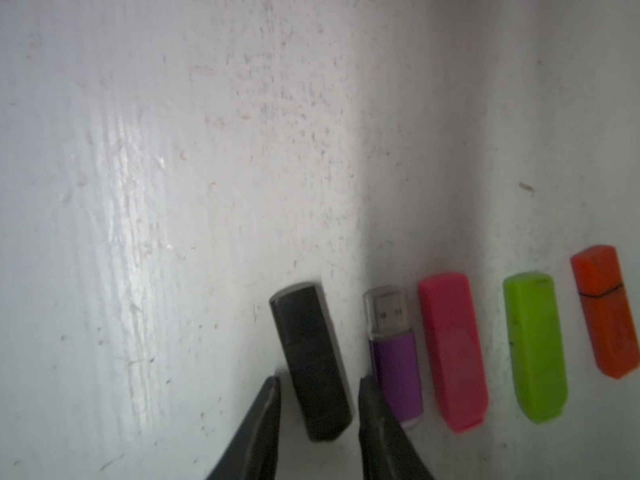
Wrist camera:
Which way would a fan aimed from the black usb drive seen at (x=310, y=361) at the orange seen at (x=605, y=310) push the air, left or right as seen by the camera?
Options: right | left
right
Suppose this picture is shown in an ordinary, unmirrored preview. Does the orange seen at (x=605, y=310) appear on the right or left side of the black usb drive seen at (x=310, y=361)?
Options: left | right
right
